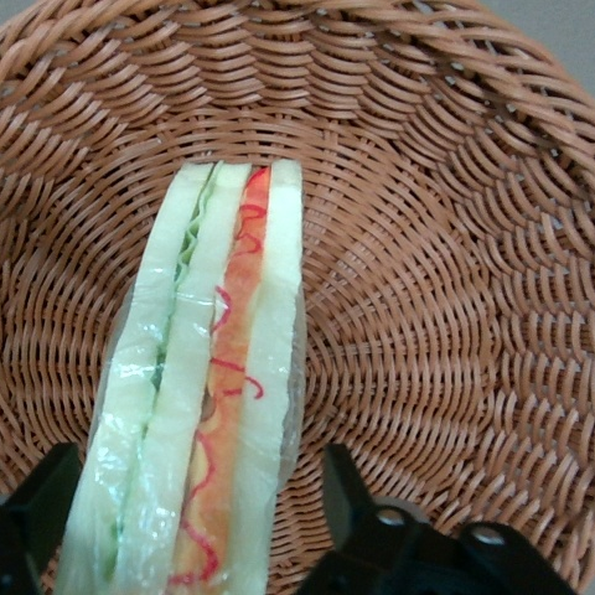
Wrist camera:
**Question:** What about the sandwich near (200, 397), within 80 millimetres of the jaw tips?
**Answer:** Yes

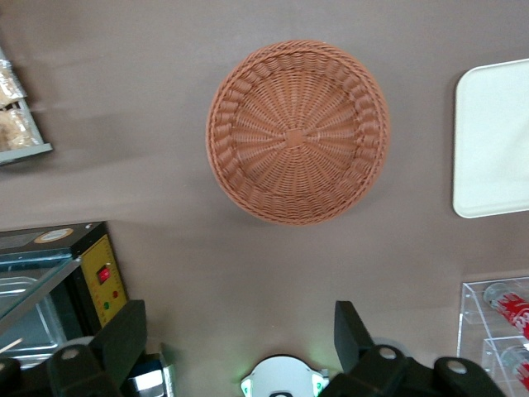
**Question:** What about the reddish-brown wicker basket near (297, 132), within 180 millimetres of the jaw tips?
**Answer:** No

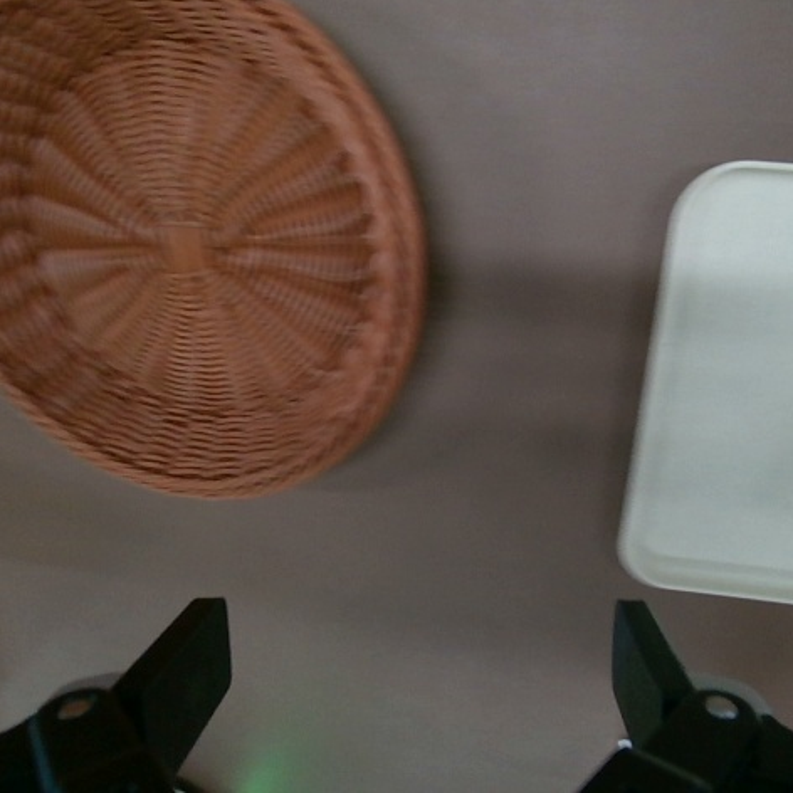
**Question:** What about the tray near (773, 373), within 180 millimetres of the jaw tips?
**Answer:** No

